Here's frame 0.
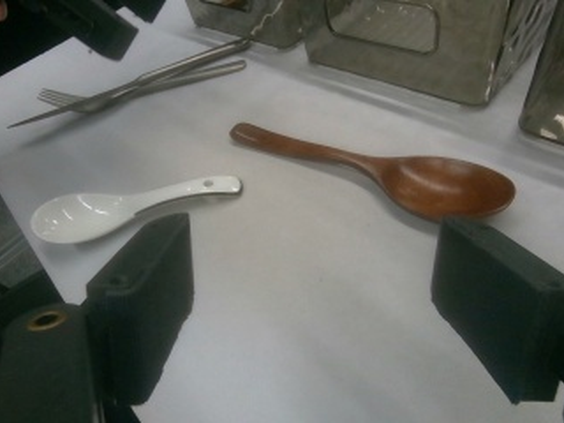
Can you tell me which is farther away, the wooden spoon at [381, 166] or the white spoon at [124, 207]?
The white spoon.
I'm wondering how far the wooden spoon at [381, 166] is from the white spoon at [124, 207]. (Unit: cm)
16.5 cm.
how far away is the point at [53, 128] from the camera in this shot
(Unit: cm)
35.1 cm.
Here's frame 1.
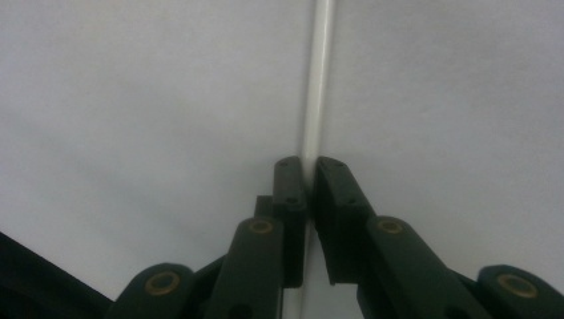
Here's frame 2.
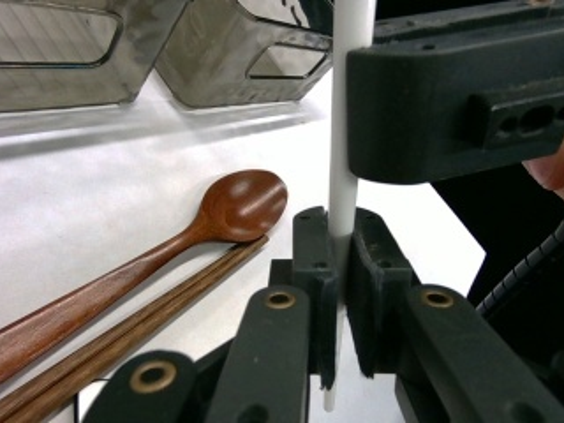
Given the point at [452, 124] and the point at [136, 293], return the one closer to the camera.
The point at [452, 124].
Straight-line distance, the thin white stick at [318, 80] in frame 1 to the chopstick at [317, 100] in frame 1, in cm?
0.7 cm.
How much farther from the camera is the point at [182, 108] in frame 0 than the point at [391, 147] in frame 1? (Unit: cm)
21.4 cm.
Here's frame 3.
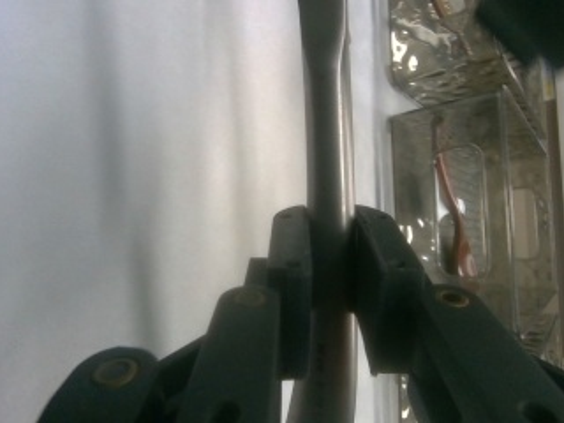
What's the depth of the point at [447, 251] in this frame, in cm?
33.5 cm.
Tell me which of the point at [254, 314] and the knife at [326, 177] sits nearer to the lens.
The point at [254, 314].
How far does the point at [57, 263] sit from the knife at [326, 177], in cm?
7.8 cm.
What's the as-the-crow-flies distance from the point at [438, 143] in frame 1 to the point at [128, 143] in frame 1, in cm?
11.9 cm.
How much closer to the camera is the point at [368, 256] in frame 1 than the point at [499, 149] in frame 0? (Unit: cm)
15.5 cm.
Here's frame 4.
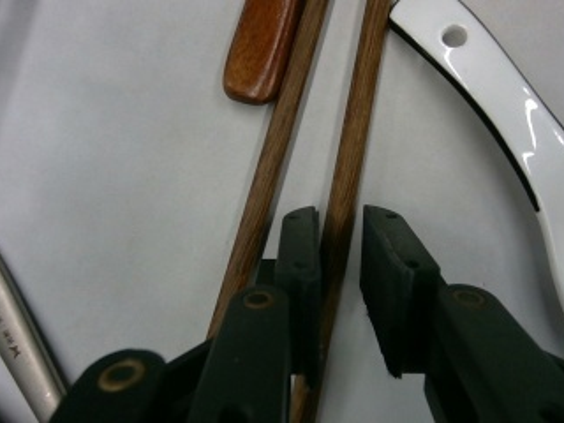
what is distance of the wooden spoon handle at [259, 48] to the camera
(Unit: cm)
10.6 cm.
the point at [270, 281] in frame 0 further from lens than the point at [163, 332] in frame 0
Yes.
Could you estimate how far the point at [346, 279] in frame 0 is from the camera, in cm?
19.2 cm.
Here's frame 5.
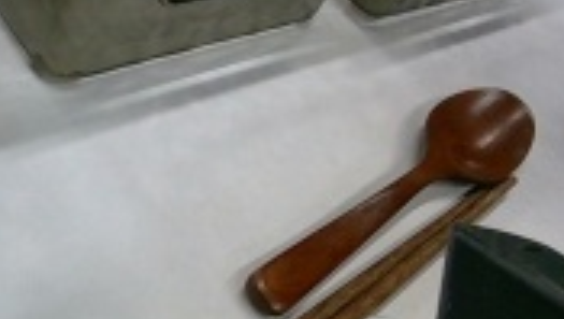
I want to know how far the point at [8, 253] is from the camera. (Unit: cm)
18.7 cm.
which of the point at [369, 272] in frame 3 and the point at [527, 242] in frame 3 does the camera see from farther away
The point at [527, 242] in frame 3.
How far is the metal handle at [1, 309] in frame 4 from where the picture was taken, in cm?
11.8 cm.
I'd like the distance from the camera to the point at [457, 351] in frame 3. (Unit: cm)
5.4 cm.
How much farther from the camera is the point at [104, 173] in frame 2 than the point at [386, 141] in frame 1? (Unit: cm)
8.6 cm.
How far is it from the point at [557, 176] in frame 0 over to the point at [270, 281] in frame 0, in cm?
16.0 cm.
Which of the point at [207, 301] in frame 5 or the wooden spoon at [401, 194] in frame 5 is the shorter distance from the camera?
The point at [207, 301] in frame 5.
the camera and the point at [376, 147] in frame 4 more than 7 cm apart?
Yes.
